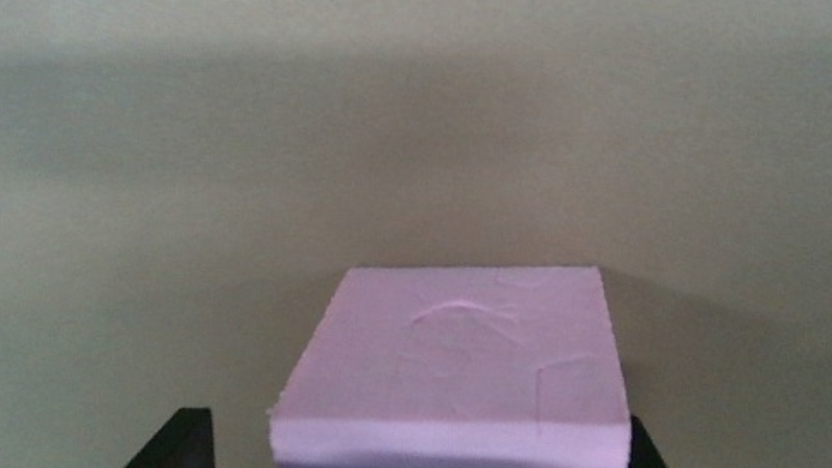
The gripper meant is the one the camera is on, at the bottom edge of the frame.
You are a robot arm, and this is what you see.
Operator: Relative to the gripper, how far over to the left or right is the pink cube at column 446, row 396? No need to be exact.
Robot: right: 1 centimeter
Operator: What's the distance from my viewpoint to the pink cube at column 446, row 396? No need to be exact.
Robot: approximately 12 centimeters
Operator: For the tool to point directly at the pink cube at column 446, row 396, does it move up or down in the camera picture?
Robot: up
